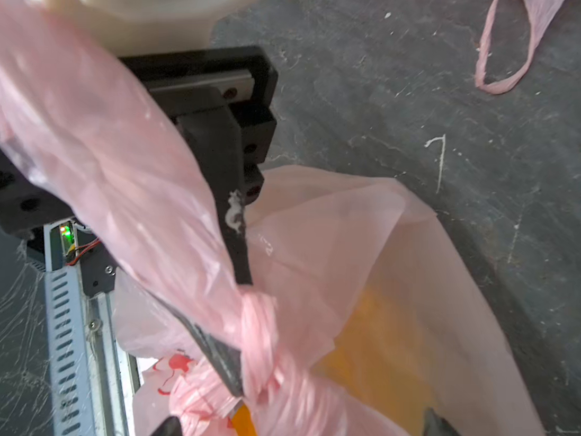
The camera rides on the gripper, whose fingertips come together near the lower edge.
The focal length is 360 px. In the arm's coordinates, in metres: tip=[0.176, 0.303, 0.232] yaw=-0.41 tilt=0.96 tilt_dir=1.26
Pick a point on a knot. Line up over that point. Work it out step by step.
Knot: pixel (297, 434)
Going straight down, the gripper lands at: (311, 431)
Offset right in the image ≈ -0.004 m
Offset up in the image ≈ -0.001 m
Image right, in the arm's axes = (cos(yaw), sin(yaw)) = (cos(-0.41), sin(-0.41)) = (0.917, -0.399)
Image up, in the arm's axes = (-sin(yaw), cos(yaw)) = (0.399, 0.917)
Move = offset right · image right + offset up · image up = -0.004 · (0.917, -0.399) + (-0.001) · (0.399, 0.917) = (-0.004, 0.001) m
Target = tip + move = (0.176, 0.303) + (-0.004, 0.001) = (0.172, 0.304) m
Distance to move = √((-0.004)² + 0.001²) = 0.004 m
Lined up to begin with (within 0.02 m)? 0.004 < 0.02, so yes
